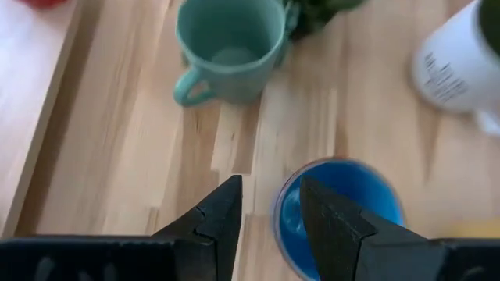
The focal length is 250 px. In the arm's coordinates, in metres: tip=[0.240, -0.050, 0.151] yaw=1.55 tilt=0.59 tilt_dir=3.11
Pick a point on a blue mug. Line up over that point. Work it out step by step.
Blue mug: pixel (342, 174)
Where the gripper would land: (260, 198)
Error right in the image ≈ 0.059 m
Error up in the image ≈ 0.015 m
Image right, in the arm's axes = (cos(yaw), sin(yaw)) = (cos(1.55), sin(1.55)) = (0.021, 1.000)
Image up, in the arm's axes = (-sin(yaw), cos(yaw)) = (-1.000, 0.021)
Move = error right * image right + error up * image up = 0.059 * (0.021, 1.000) + 0.015 * (-1.000, 0.021) = (-0.014, 0.059) m
New position = tip + move = (0.240, -0.050) + (-0.014, 0.059) = (0.226, 0.009) m
Distance to move = sqrt((-0.014)^2 + 0.059^2) = 0.061 m
Lined up before the move (within 0.02 m)? 0.061 >= 0.02, so no
